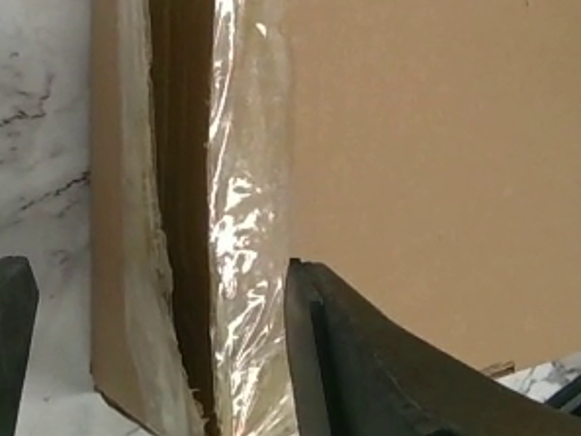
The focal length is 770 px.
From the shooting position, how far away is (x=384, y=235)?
0.21 m

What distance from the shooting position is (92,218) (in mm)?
213

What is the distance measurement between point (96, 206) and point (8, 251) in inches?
1.06

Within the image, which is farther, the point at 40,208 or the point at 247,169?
the point at 40,208

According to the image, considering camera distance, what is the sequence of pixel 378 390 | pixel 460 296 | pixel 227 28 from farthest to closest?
pixel 460 296 → pixel 227 28 → pixel 378 390

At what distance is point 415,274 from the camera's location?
0.729 feet

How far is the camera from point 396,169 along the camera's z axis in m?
0.21

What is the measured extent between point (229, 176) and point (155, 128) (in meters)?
0.02

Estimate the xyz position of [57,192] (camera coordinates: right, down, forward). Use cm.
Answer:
(-6.5, -0.7, 20.7)

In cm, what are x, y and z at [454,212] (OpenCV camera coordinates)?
(4.7, -0.2, 23.1)

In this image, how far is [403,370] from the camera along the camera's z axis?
0.09 meters

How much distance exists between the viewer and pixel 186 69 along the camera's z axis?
167mm

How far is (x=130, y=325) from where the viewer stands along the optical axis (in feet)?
0.62

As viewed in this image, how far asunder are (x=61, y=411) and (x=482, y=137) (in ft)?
0.48

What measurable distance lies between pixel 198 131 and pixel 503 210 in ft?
0.39

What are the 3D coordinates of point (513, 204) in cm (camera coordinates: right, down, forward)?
(6.9, -0.5, 25.0)

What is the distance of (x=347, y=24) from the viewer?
19.2 cm

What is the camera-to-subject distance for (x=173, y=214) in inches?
6.82

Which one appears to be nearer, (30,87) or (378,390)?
(378,390)

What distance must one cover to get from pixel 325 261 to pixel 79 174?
0.07 meters

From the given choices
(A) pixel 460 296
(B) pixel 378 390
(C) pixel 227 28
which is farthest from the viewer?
(A) pixel 460 296

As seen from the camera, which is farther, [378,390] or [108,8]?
[108,8]

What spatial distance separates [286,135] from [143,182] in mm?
35
